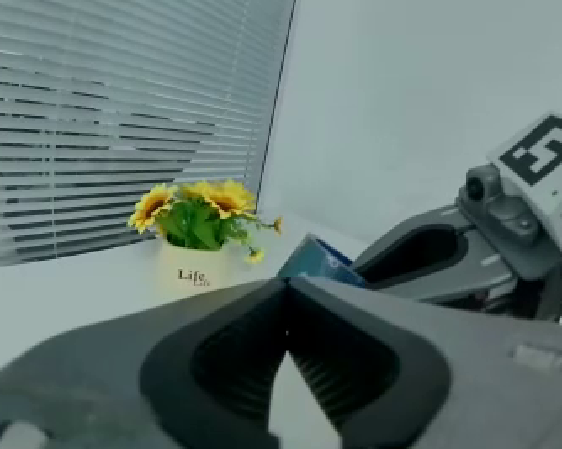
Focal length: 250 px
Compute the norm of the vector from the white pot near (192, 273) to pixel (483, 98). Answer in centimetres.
about 73.6 centimetres

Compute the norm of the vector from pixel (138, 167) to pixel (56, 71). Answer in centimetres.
about 23.7 centimetres

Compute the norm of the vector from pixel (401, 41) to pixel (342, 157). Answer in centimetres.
about 35.7 centimetres

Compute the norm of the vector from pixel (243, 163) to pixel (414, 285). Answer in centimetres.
about 62.1 centimetres

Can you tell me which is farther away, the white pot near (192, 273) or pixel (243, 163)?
pixel (243, 163)

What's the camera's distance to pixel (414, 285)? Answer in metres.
about 0.147 metres

